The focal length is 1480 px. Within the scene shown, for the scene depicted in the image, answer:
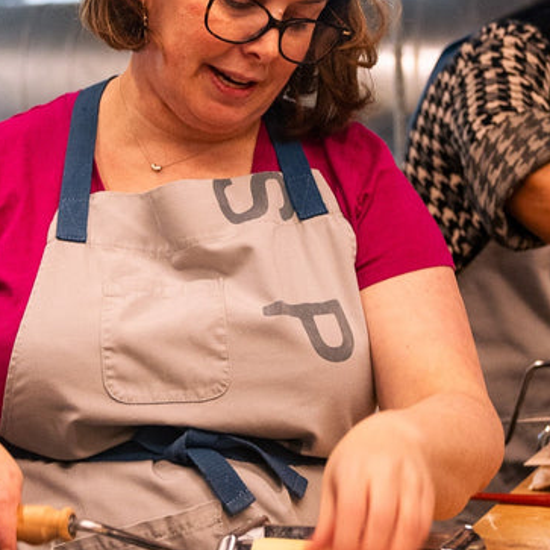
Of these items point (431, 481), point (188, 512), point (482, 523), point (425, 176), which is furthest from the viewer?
point (425, 176)

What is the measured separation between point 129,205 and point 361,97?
1.08 feet

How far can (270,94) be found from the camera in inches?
64.5

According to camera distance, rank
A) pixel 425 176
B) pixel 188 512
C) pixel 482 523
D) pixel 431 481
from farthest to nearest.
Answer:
pixel 425 176 > pixel 482 523 > pixel 188 512 > pixel 431 481

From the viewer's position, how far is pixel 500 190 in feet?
7.61

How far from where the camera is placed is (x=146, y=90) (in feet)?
5.52

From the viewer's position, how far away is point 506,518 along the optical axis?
1.93 metres

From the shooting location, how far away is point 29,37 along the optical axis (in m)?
4.91

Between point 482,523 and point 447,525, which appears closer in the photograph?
point 447,525

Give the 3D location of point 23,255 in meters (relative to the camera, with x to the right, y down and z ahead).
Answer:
(-0.27, -0.02, 1.58)

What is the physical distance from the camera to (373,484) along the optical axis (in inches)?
45.3

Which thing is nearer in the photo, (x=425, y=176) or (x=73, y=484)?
(x=73, y=484)

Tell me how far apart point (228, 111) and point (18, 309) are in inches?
12.5

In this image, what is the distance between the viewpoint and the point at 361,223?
1.68 m

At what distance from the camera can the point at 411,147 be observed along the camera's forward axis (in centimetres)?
262

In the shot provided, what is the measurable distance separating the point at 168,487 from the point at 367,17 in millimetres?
642

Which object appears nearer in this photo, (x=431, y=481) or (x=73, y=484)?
(x=431, y=481)

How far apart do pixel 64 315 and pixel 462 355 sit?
427 millimetres

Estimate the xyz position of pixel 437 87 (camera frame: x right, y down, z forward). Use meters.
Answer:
(0.28, -0.32, 2.54)

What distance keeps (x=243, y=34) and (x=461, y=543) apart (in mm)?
618

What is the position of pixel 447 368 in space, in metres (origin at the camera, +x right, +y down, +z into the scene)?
(0.18, 0.10, 1.56)

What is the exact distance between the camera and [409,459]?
119 centimetres

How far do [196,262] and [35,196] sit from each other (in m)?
0.20
